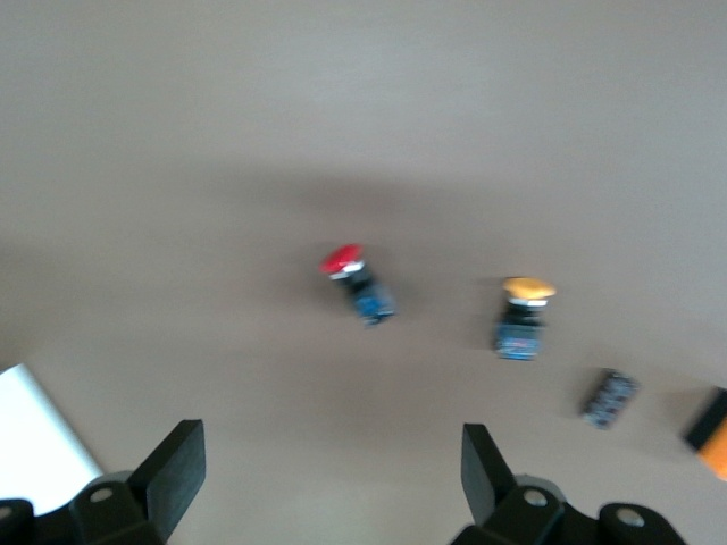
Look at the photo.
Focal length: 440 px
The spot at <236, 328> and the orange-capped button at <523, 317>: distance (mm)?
293 mm
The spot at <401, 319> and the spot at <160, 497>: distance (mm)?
353 mm
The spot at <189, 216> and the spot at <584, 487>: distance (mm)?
548 mm
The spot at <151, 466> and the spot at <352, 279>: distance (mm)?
299 mm
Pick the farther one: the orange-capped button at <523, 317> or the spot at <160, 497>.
the orange-capped button at <523, 317>
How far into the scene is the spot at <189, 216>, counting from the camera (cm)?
42 cm
